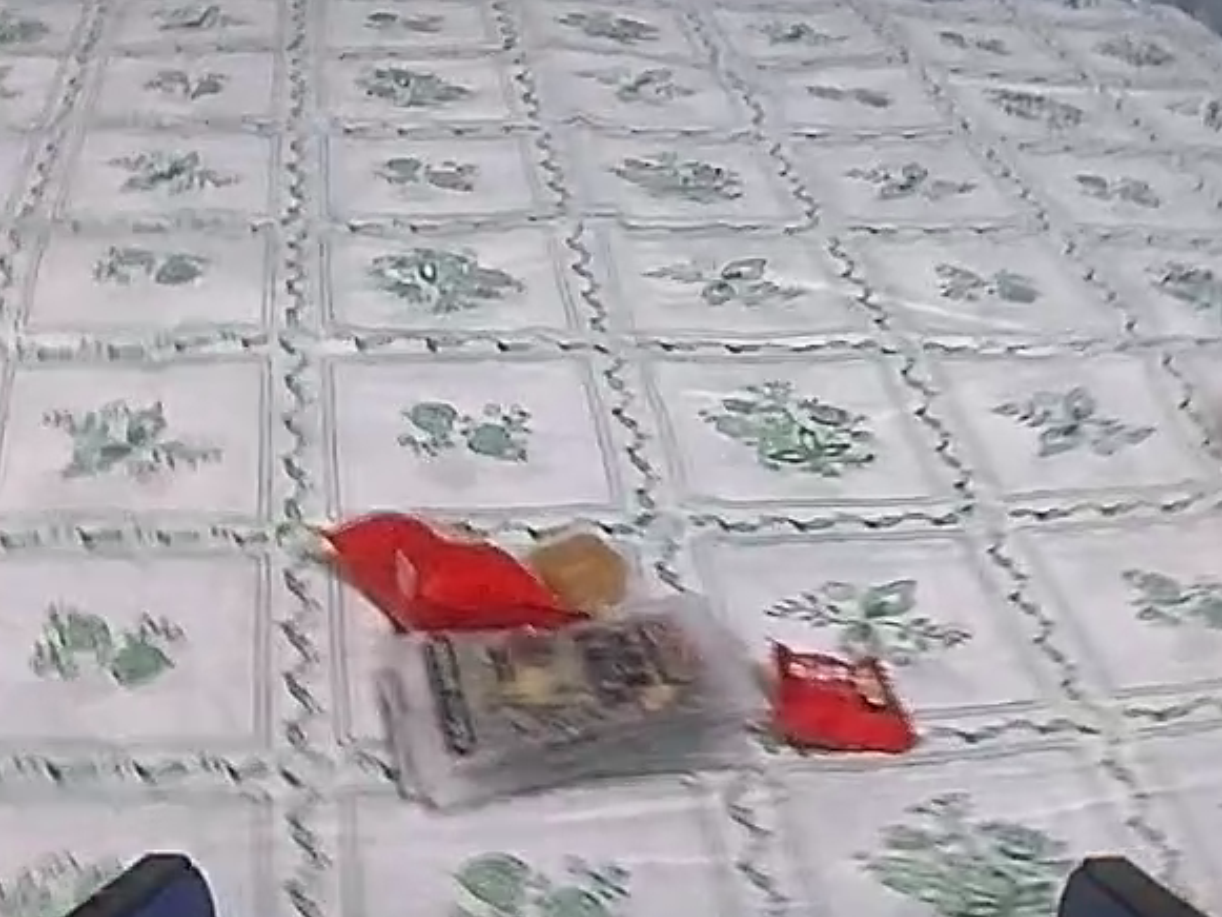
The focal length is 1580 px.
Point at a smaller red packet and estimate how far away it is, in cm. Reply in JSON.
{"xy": [825, 699], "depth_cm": 38.0}
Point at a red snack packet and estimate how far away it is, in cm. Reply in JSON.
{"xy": [428, 577], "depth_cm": 38.1}
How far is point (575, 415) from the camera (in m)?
0.48
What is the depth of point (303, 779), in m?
0.36
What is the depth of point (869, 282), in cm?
57.0
